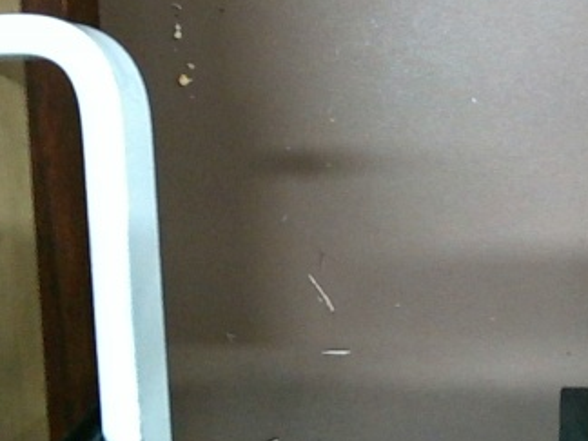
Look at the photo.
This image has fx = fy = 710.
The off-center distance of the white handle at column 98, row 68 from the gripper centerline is 0.042 meters to the left.
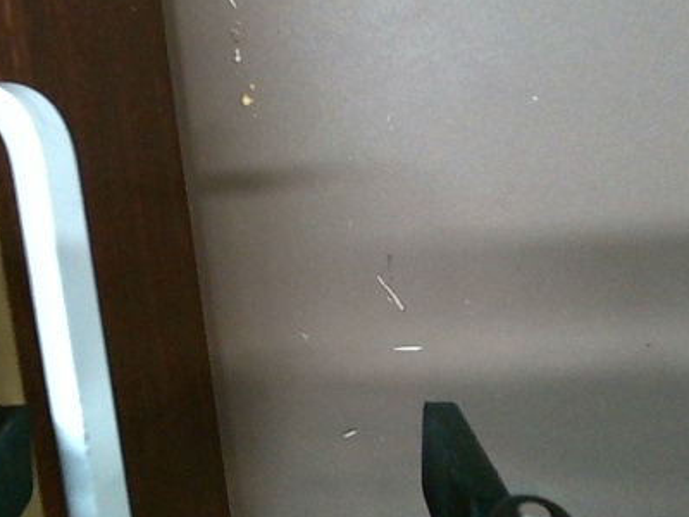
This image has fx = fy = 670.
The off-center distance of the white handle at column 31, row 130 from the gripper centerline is 0.040 meters to the left.
